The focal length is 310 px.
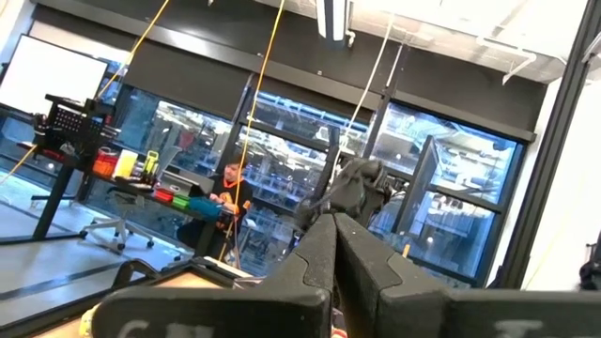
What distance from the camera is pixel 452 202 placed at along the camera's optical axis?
3.40 metres

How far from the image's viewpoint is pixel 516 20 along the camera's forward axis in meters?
2.52

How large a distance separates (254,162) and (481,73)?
8.671ft

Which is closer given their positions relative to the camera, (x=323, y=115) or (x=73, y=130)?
(x=73, y=130)

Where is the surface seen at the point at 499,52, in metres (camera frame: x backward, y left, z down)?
(-2.923, -1.900, -1.169)

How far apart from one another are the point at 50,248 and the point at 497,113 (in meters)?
4.44

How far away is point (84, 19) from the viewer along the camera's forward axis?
144.25 inches

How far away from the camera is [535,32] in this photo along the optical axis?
2.58 m

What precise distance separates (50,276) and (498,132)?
4.20m

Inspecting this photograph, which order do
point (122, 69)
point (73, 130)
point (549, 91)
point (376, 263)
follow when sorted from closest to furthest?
point (376, 263), point (73, 130), point (549, 91), point (122, 69)

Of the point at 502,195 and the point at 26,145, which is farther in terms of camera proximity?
the point at 502,195

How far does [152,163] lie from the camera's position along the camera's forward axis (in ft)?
8.01

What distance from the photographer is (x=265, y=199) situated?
341.7 centimetres

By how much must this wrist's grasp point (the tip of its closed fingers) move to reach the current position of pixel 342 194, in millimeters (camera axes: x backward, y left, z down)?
(-445, -61, 21)

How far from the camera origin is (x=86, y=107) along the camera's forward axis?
2110 millimetres

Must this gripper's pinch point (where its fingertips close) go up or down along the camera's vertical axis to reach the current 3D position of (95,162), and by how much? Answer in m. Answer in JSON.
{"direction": "up", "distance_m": 0.089}

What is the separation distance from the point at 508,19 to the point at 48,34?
5.00 meters

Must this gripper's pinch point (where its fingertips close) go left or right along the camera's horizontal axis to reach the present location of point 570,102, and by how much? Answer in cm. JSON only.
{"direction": "right", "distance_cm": 56.0}

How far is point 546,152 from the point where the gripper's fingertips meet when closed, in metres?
0.76

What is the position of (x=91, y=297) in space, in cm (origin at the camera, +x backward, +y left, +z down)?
(-49.7, 35.0, 20.6)

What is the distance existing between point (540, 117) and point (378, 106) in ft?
5.45

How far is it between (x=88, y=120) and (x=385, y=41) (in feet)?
9.38

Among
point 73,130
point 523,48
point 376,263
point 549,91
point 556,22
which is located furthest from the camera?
point 549,91

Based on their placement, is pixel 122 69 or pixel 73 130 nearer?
pixel 73 130

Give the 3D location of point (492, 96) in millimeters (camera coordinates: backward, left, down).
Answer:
(-3196, -2005, -809)

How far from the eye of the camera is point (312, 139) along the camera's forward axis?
3.42 m

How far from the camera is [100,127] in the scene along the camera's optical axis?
83.81 inches
